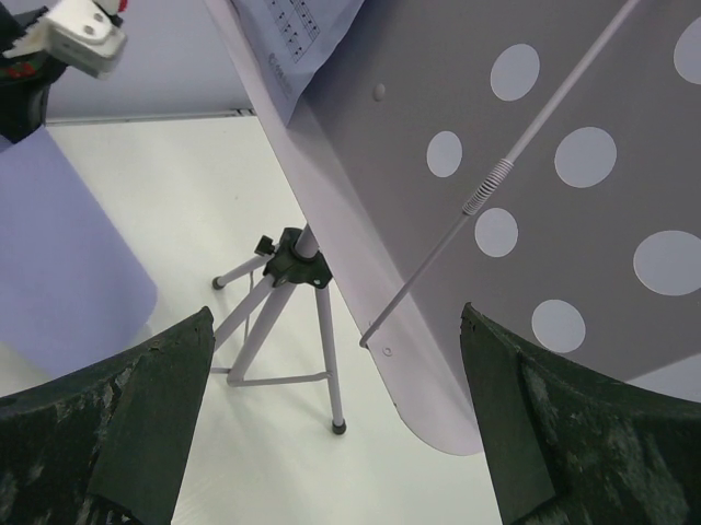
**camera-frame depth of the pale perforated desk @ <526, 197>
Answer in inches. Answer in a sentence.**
From the lens, the pale perforated desk @ <526, 197> is about 6.4 inches away.

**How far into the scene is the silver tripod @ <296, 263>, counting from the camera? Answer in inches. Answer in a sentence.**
The range from the camera to the silver tripod @ <296, 263> is 14.4 inches.

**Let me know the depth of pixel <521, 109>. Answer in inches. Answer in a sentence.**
In this image, the depth of pixel <521, 109> is roughly 6.3 inches.

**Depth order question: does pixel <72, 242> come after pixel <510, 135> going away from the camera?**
yes

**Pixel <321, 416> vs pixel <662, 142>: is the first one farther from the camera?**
yes

